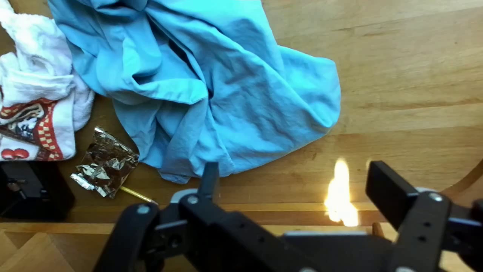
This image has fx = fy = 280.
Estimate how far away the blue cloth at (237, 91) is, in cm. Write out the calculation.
Physical size ≈ 31.0 cm
Edge pixels: (95, 91), (340, 91)
Size in pixels = 340 - 95 = 245 px
Distance from the camera = focal length * physical size / size in pixels = 280 * 31.0 / 245 = 35.4 cm
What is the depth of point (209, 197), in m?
0.124
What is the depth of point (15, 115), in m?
0.402
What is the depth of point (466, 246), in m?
0.114
